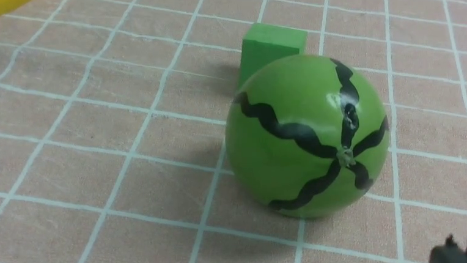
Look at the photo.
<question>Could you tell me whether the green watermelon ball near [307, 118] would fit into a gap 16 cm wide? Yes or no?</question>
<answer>Yes</answer>
